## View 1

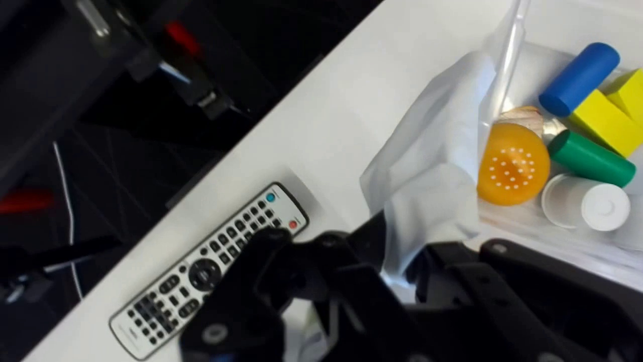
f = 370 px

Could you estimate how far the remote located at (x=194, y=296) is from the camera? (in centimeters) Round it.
From the lens, the remote located at (x=194, y=296) is about 34 centimetres away.
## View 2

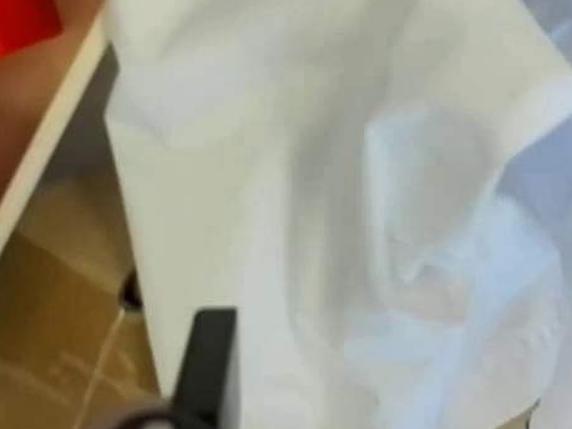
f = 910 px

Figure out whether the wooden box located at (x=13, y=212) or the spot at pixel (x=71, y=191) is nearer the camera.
Looking at the spot at pixel (x=71, y=191) and the wooden box located at (x=13, y=212), the camera sits closer to the wooden box located at (x=13, y=212).
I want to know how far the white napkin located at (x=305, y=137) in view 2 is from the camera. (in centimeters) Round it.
Along the camera's viewing axis, the white napkin located at (x=305, y=137) in view 2 is 21 centimetres out.
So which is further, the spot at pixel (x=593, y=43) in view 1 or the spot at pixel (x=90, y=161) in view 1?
Between the spot at pixel (x=593, y=43) in view 1 and the spot at pixel (x=90, y=161) in view 1, the greater distance from the camera belongs to the spot at pixel (x=90, y=161) in view 1.
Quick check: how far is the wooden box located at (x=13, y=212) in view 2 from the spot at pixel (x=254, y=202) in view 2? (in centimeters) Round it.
Straight-line distance, the wooden box located at (x=13, y=212) in view 2 to the spot at pixel (x=254, y=202) in view 2: 5 centimetres.
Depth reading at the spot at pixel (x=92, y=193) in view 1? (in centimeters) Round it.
The scene depth at the spot at pixel (x=92, y=193) in view 1 is 122 centimetres.
